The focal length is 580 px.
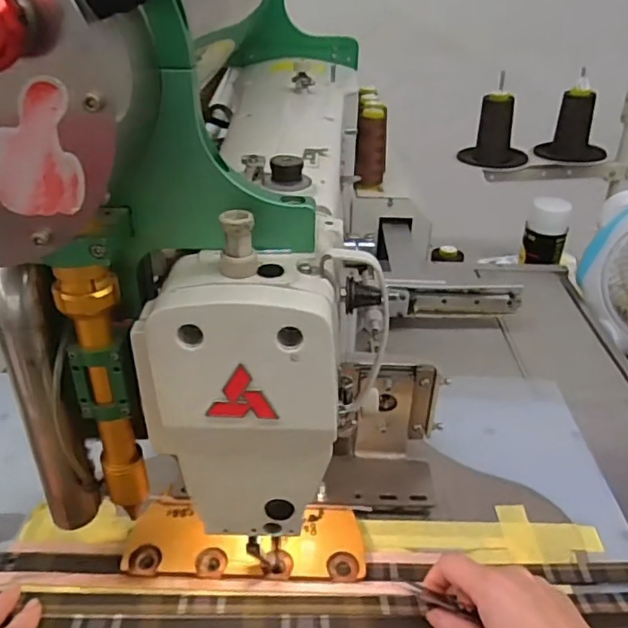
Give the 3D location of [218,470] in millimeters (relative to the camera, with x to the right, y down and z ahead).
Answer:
(-57, 94, 349)

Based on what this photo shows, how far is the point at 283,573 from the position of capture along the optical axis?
43.8cm

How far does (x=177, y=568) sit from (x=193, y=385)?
21.0 cm

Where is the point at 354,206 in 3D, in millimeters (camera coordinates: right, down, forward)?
(60, -160, 866)

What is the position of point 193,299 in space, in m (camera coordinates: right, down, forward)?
(-0.059, -0.007, 0.285)

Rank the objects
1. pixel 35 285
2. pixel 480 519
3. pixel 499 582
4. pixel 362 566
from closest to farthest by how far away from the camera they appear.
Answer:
1. pixel 35 285
2. pixel 499 582
3. pixel 362 566
4. pixel 480 519

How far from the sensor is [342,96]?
0.73 m

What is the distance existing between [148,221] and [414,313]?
45.2 centimetres

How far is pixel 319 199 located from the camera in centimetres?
41.0

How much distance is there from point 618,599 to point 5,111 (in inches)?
19.11

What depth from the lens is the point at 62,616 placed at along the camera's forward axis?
0.41 metres

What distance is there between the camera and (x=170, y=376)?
30.1cm

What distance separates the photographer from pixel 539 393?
61.4 centimetres

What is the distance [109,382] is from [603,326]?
697 millimetres

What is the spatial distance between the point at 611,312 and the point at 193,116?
71.2 centimetres

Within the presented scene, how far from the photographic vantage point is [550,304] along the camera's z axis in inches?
31.58

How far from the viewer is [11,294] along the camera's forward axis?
31.4 centimetres

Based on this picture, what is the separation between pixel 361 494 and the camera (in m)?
0.48

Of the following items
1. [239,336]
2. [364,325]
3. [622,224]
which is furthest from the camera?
[622,224]

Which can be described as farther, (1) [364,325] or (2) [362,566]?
(1) [364,325]

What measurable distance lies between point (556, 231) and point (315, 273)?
2.355 feet

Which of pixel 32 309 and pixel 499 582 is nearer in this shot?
pixel 32 309

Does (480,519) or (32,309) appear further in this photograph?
(480,519)
